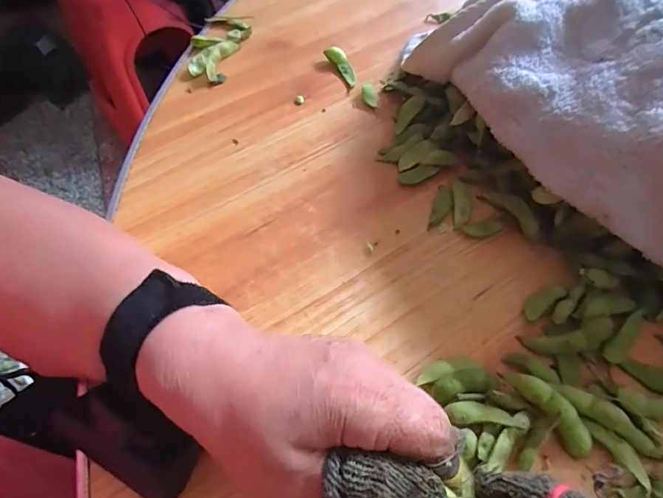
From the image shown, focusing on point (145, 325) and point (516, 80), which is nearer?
point (145, 325)

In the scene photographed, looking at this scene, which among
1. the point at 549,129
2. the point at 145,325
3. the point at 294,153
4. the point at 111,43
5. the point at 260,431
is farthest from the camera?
the point at 111,43

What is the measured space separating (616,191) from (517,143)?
0.060 meters

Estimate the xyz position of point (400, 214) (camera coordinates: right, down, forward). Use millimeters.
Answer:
(49, -25, 308)

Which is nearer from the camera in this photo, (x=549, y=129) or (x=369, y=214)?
(x=549, y=129)

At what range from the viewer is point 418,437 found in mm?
165

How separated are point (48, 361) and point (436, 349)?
213mm

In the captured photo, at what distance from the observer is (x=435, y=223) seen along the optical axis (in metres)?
0.301

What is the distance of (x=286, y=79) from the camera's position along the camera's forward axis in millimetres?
381

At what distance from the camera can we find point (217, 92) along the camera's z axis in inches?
14.80

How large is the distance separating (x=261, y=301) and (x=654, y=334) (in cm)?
24.1

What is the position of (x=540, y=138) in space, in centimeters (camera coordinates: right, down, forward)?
(12.1, -6.4, 25.1)

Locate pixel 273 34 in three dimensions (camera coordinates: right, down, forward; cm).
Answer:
(-5.5, -20.5, 41.2)

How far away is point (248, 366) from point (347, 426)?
0.048 metres

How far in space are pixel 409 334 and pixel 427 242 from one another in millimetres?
68

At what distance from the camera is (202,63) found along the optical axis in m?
0.387

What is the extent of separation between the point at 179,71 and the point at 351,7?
18.4cm

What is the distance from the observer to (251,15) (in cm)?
42.8

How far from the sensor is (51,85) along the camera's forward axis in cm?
147.5

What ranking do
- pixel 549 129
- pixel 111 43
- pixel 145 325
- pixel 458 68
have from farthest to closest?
pixel 111 43 > pixel 458 68 > pixel 549 129 > pixel 145 325

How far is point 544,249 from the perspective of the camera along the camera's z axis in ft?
0.946

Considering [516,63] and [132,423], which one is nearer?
[132,423]

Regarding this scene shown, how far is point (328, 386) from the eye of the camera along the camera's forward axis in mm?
167
